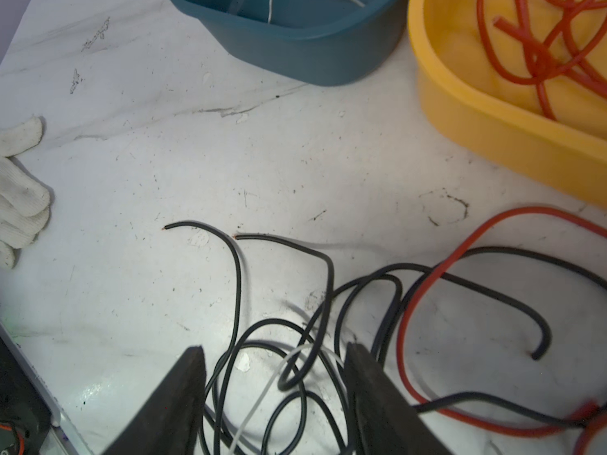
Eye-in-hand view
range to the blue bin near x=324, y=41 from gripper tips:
0.131 metres
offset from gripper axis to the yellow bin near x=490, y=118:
right 0.082 metres, up 0.067 metres
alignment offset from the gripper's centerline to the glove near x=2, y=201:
left 0.279 metres, down 0.043 metres
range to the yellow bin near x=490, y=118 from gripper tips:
0.114 metres
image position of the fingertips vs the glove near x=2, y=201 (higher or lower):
lower
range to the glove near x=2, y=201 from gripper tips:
0.346 metres
